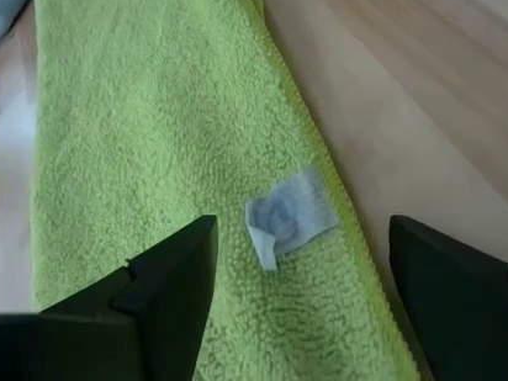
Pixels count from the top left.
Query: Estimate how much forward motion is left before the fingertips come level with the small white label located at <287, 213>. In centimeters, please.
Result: Approx. 1.2 cm.
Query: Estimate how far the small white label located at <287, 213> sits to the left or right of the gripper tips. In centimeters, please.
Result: 0.4 cm to the left.
